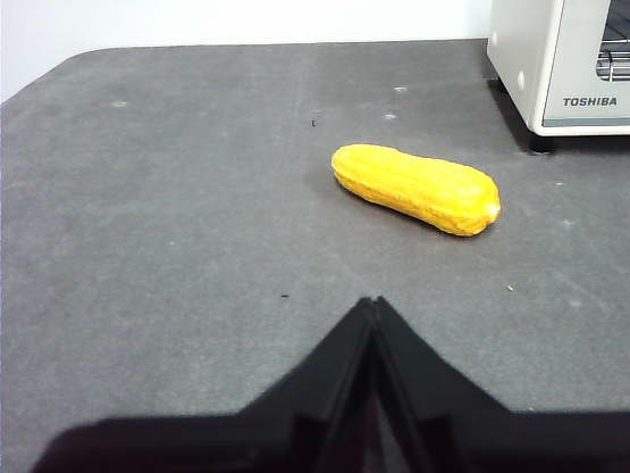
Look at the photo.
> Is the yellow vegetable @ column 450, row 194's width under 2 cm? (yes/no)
no
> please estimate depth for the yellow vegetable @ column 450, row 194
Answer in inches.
12.9 in
